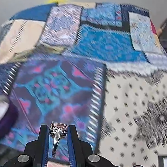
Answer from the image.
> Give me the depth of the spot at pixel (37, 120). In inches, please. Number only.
10.0
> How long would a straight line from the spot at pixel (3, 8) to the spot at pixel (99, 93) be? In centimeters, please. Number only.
161.0
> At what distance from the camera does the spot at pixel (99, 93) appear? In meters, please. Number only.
0.276
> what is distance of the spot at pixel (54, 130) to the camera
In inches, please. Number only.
4.6
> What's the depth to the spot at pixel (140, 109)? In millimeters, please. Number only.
251
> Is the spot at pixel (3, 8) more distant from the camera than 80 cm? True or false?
true
